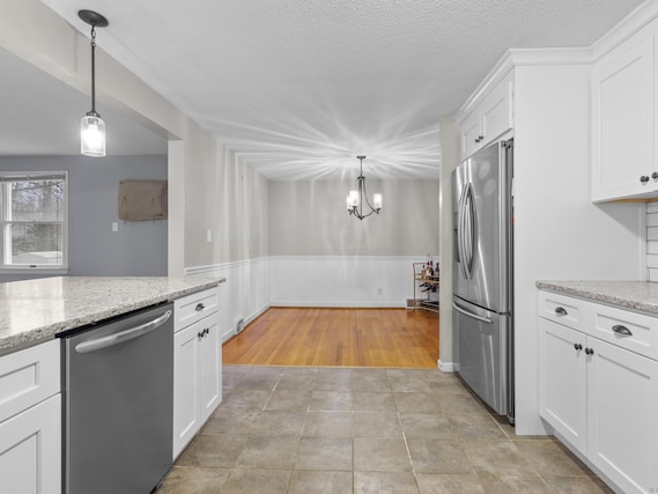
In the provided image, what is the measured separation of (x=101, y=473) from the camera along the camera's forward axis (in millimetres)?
1242

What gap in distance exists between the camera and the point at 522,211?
214 cm

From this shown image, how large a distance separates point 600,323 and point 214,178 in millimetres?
3507

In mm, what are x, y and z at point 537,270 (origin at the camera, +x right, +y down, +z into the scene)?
(1211, 134, 2142)

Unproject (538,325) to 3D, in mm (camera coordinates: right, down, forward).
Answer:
(1204, 451, 2119)

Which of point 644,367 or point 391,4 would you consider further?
point 391,4

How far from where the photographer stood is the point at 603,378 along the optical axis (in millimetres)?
1593

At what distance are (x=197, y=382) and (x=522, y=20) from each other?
253 centimetres

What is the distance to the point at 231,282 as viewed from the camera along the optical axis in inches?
174

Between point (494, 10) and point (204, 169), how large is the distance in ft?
9.14

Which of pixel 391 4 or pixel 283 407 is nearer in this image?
pixel 391 4

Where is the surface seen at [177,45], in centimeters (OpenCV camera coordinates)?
(-86, -114, 215)

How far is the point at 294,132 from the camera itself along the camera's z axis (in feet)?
12.1

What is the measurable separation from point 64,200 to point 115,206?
2.19 feet

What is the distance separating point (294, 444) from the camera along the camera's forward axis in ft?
6.73

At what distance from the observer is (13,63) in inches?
99.7

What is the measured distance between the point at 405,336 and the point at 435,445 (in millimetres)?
2463

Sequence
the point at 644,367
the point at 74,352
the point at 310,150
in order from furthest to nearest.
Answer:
the point at 310,150
the point at 644,367
the point at 74,352

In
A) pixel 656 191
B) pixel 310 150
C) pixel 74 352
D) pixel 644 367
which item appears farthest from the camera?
pixel 310 150

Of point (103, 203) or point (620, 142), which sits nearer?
point (620, 142)

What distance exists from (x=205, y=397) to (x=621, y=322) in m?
2.08

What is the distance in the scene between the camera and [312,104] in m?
3.00

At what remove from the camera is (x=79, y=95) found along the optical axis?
3046 millimetres
